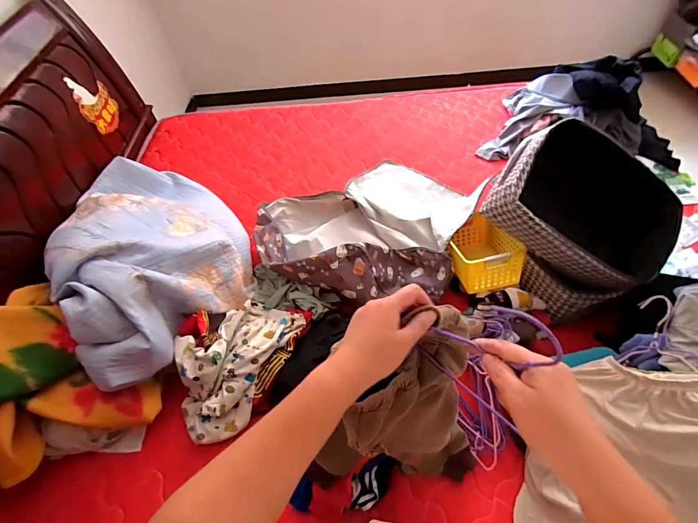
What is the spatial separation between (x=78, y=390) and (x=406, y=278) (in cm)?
92.1

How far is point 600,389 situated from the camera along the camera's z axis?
760 millimetres

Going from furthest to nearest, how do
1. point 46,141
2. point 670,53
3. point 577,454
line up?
point 670,53 → point 46,141 → point 577,454

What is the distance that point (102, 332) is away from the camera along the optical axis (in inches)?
33.87

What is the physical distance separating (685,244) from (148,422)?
1.675 m

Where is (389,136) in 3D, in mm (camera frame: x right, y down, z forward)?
(176, -535, 1576)

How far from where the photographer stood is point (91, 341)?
0.876 metres

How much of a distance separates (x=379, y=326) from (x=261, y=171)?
129.7 centimetres

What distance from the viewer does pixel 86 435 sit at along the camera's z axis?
0.930 meters

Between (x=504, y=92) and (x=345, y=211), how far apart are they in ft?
3.200

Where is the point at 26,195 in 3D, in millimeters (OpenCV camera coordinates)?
(-971, -198, 1105)

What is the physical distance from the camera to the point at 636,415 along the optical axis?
702 mm

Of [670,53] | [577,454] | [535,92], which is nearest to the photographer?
[577,454]

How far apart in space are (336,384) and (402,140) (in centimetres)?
138.1

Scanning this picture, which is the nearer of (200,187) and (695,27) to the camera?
(200,187)

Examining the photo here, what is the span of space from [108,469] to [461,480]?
2.936 feet

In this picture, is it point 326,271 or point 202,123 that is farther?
point 202,123

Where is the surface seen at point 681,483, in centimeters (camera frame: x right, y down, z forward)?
(58.5, 39.0, 64.6)

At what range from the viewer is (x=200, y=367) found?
0.968 metres

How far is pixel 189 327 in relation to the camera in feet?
3.454

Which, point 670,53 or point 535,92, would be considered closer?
point 535,92

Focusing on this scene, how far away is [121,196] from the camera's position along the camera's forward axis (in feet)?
3.905

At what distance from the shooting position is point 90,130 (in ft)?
4.413
